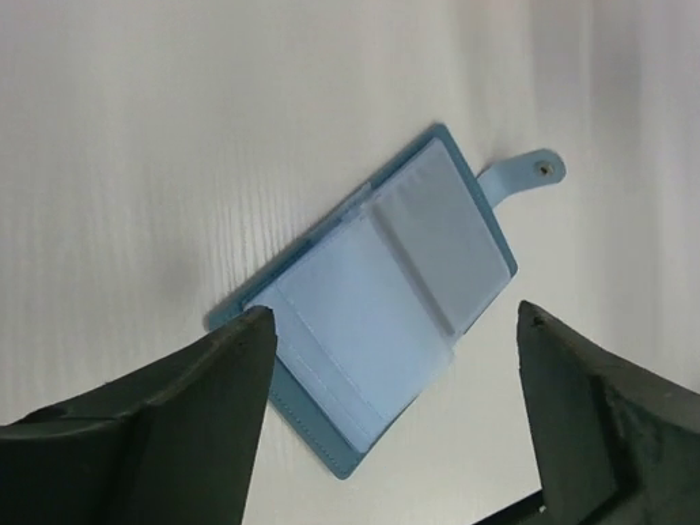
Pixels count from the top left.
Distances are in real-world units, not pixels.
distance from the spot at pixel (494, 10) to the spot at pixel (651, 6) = 17.7 cm.
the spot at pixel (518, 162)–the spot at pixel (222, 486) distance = 24.0 cm.
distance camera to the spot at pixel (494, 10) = 29.4 cm.
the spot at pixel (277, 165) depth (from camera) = 23.3 cm.
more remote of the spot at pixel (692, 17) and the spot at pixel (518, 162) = The spot at pixel (692, 17).
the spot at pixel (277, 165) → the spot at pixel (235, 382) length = 13.4 cm.
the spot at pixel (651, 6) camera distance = 38.0 cm.
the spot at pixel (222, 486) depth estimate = 10.9 cm.
